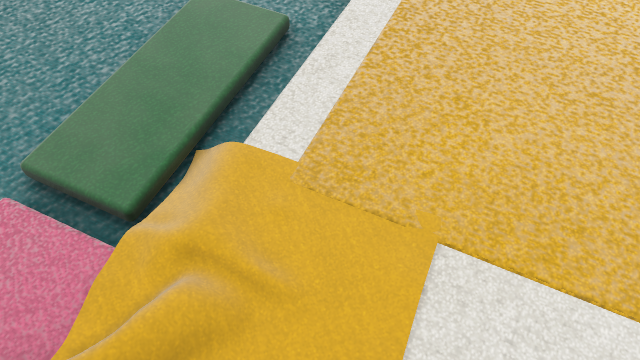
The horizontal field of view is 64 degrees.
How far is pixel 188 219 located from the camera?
296 mm

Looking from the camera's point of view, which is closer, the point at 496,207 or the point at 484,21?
the point at 496,207

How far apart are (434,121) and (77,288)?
24.4 cm

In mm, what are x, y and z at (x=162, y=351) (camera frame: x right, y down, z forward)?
(-75, 82, 244)

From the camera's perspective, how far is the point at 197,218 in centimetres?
29.4

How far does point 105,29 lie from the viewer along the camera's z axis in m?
0.443

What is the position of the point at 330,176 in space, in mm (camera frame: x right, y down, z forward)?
(7, -2, 321)

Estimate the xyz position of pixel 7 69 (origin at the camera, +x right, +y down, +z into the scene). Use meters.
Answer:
(-0.252, -0.089, 0.411)

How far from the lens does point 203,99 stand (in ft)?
1.206

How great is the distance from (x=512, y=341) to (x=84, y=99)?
0.341 metres

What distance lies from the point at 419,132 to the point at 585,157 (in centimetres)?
10.8

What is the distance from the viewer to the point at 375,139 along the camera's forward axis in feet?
1.114

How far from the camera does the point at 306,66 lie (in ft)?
1.263

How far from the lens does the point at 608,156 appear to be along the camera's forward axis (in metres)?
0.332

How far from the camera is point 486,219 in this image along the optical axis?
11.93 inches

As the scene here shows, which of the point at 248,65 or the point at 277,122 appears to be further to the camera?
the point at 248,65

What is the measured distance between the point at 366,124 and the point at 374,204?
0.215 feet

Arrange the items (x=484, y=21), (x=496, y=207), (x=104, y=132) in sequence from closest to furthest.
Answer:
(x=496, y=207)
(x=104, y=132)
(x=484, y=21)

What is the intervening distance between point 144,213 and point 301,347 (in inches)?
5.60

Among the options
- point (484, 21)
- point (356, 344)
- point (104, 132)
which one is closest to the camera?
point (356, 344)

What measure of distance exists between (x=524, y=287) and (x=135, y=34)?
0.364 metres

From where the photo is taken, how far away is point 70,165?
33.1 centimetres

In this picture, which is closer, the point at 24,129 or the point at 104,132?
the point at 104,132
